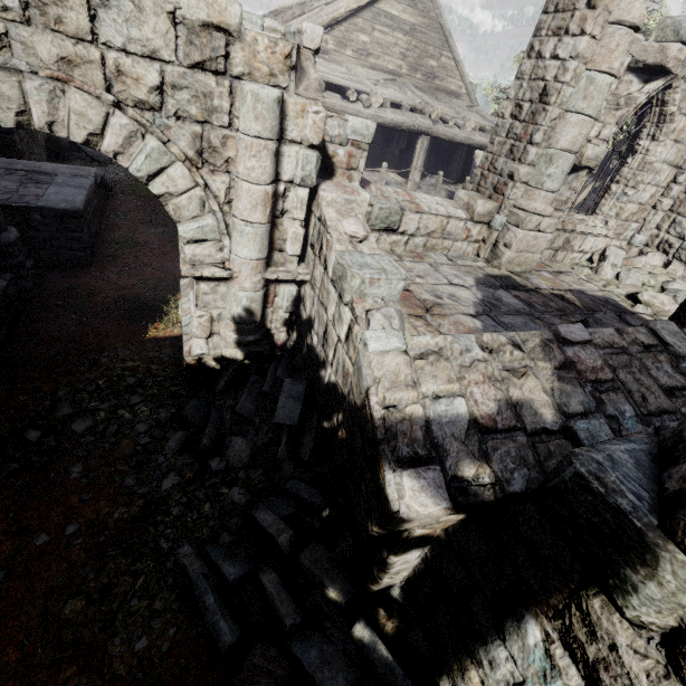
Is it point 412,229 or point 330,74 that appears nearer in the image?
point 412,229

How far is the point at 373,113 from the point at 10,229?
9.83m

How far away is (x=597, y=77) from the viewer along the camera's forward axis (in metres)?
6.12

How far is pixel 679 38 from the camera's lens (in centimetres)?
691

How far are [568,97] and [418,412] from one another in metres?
7.23

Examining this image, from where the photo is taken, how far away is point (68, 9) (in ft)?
10.7

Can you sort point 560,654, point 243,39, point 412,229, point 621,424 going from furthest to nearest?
point 412,229 → point 243,39 → point 621,424 → point 560,654

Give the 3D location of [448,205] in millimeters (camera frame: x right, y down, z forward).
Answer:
(2278, -2971, 7656)

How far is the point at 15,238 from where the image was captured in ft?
21.3

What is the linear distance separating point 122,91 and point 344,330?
3.45m

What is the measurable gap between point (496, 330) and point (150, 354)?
5.83 m

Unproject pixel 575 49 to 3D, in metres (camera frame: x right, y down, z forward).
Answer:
(3.95, -4.97, 5.99)

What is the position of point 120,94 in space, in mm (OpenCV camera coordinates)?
(-2314, -2586, 3716)

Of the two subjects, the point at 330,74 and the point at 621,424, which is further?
the point at 330,74

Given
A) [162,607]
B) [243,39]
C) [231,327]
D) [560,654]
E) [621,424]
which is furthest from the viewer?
[231,327]

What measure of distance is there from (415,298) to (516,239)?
131 inches

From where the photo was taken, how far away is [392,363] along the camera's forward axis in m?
2.71

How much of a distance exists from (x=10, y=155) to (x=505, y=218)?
13.6 meters

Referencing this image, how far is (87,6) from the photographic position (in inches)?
129

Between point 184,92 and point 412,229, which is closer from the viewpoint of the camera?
point 184,92

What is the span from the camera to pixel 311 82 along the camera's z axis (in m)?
4.45

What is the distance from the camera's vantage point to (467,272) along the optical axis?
728 cm

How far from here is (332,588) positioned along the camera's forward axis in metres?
3.36
